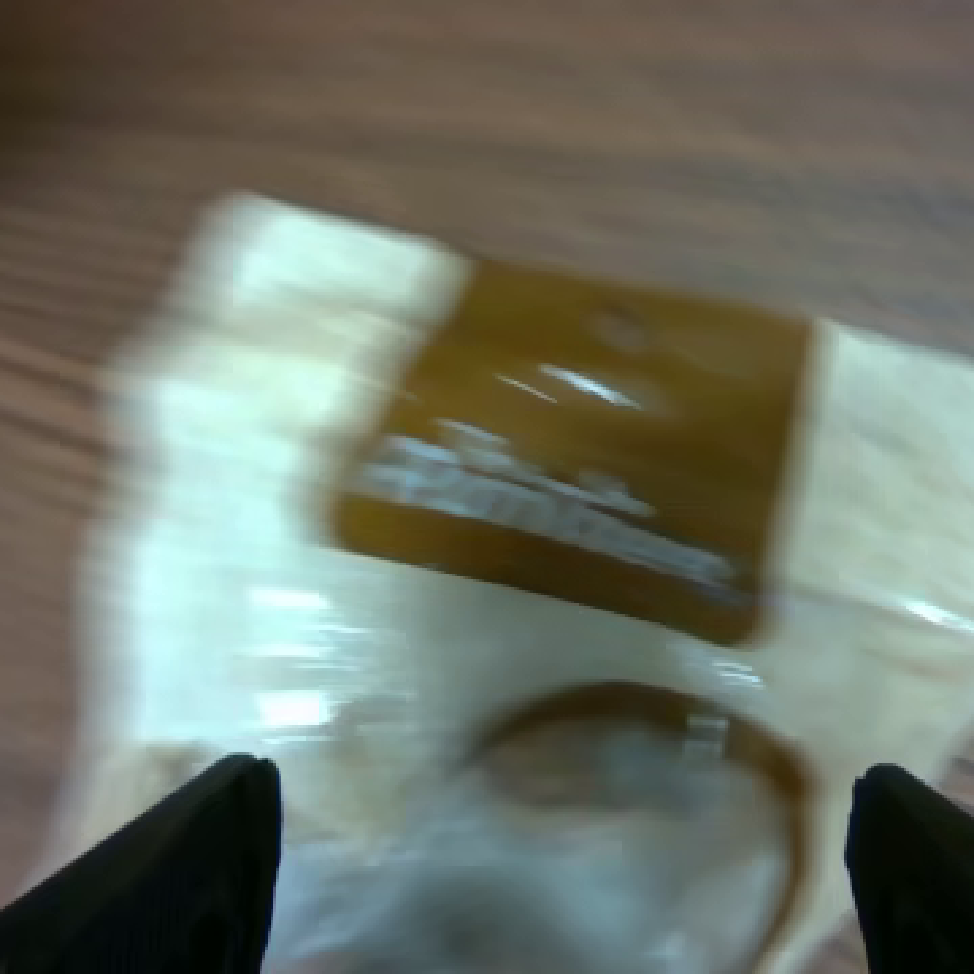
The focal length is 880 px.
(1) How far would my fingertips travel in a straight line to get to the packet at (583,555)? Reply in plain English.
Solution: Straight-line range from the fingertips to the packet at (583,555): 0.067 m.
